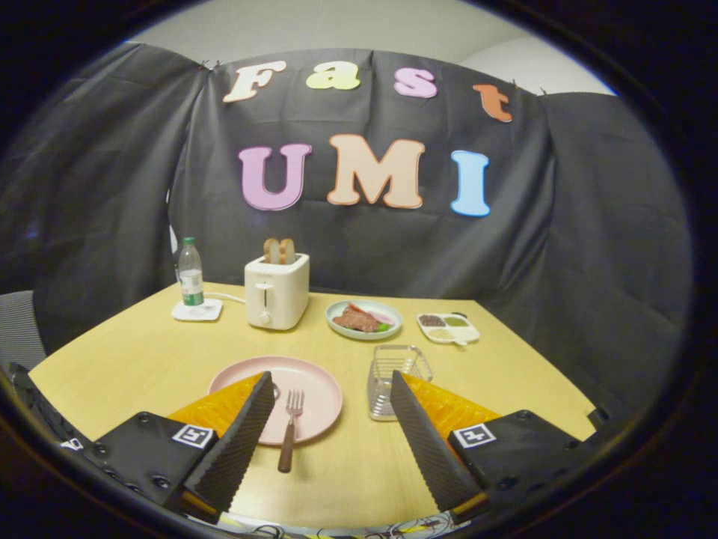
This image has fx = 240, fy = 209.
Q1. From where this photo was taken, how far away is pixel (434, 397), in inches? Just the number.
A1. 4.2

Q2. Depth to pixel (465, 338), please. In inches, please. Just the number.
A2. 21.7

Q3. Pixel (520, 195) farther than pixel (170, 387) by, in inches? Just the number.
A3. 19.6

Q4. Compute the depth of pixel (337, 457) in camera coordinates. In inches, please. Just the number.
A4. 8.9

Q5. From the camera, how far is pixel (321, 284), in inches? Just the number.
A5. 38.0

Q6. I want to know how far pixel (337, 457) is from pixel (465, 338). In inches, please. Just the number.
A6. 17.5

